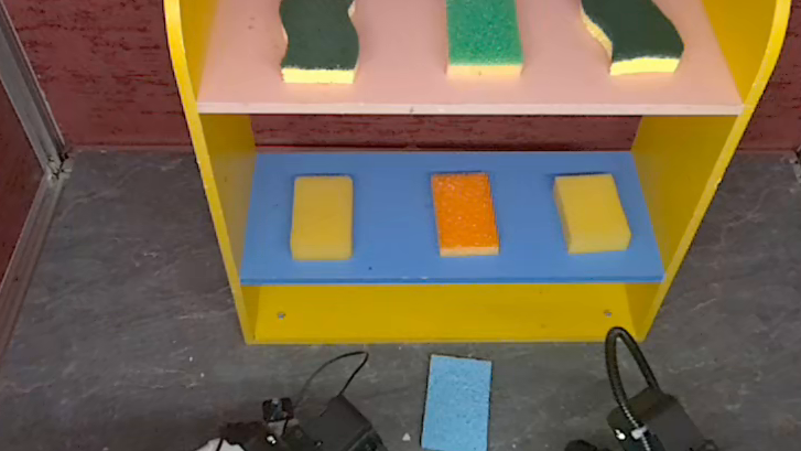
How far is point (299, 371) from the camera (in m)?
1.002
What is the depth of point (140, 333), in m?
1.038
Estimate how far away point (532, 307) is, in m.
1.043
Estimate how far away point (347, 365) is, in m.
1.009
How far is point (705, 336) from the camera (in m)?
1.039
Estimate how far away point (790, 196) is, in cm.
119.4
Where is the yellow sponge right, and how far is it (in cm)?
(595, 218), 93.7 cm
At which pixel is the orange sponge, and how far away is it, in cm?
(466, 219), 94.3 cm
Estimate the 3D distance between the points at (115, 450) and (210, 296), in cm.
22.8
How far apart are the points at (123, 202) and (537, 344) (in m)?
0.638
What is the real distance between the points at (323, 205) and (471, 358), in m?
0.269
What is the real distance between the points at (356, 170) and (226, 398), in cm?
32.5
